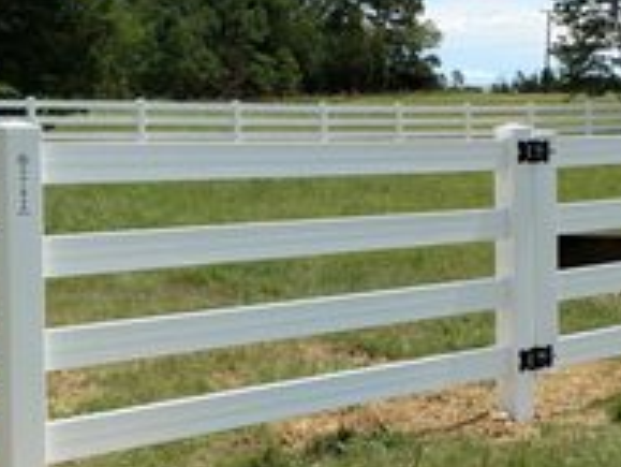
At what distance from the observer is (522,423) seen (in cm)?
657

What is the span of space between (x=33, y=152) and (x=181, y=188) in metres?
13.3

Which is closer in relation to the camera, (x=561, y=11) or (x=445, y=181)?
(x=445, y=181)

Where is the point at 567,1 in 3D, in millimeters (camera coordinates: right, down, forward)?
(12061, -10893, 71494)

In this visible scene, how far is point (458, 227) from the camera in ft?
20.8

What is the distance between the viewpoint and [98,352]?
525cm

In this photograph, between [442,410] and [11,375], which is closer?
[11,375]

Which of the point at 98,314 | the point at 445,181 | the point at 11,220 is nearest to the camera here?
the point at 11,220

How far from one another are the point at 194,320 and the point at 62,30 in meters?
45.6

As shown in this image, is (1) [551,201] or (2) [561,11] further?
(2) [561,11]

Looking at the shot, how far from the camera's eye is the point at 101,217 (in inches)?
575

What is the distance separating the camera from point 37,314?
5082 mm

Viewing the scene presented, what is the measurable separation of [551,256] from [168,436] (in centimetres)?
205

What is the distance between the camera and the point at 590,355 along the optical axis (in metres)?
6.91

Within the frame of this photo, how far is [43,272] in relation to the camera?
510cm

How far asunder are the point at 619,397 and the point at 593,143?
120 centimetres

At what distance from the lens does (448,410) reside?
6.85m

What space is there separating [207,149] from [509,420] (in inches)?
75.2

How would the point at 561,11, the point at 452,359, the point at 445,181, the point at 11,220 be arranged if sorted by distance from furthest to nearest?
the point at 561,11 > the point at 445,181 > the point at 452,359 > the point at 11,220

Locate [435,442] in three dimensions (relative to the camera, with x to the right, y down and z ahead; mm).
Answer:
(504, 840, 6164)

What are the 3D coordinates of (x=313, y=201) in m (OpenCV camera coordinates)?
(0.05, -0.34, 16.66)

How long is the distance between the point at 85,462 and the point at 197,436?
51 centimetres

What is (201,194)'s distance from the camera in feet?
56.5
